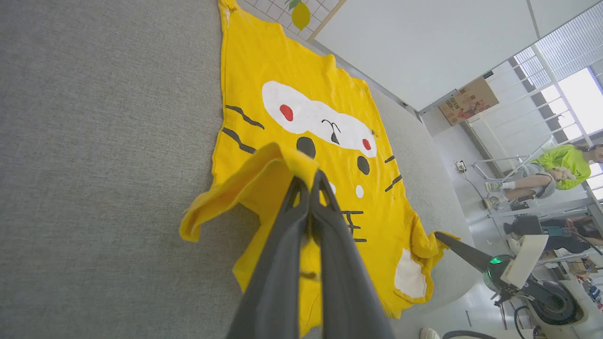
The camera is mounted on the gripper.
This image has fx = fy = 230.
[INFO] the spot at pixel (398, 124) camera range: 22 inches.
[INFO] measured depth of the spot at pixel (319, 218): 3 inches.
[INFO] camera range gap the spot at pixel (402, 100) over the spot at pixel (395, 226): 50 inches.
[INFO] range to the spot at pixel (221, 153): 8 inches.
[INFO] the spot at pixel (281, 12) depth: 34 inches.
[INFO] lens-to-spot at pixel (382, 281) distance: 11 inches.
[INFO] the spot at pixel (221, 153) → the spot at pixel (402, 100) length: 66 inches.
